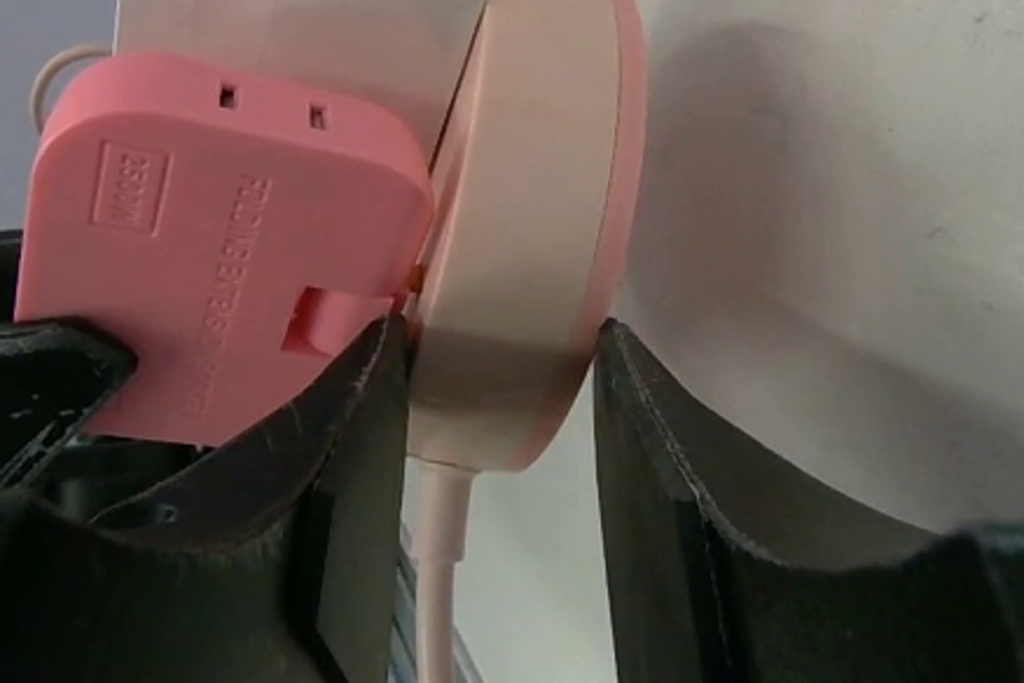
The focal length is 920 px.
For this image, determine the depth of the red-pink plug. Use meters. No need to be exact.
0.13
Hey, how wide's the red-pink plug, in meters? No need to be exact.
0.05
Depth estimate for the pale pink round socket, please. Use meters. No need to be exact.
0.14
